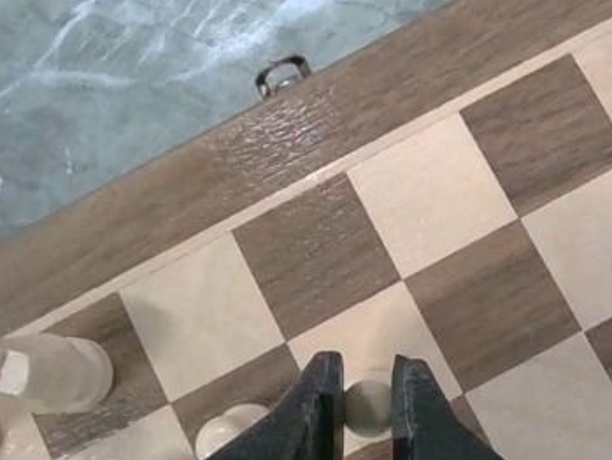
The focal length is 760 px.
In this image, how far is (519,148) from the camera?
0.18m

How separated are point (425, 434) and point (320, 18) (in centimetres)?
14.8

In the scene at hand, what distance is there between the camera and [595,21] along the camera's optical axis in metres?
0.18

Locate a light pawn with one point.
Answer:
(365, 404)

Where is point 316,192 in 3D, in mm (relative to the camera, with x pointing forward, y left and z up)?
(184, -3, 9)

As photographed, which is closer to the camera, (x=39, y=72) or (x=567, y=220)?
(x=567, y=220)

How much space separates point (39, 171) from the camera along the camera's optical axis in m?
0.23

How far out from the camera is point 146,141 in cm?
22.2

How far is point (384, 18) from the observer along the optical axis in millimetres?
216

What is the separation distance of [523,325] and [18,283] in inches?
4.77

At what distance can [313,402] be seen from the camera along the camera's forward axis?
0.12 meters

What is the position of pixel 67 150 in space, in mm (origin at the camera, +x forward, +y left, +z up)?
(225, 66, 22)

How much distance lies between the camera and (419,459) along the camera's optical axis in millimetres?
90

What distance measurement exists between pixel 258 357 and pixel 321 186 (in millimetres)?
43

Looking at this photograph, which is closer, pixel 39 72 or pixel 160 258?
pixel 160 258

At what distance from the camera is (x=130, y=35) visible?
229mm

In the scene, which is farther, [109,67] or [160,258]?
[109,67]

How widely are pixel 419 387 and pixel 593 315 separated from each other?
0.209 feet
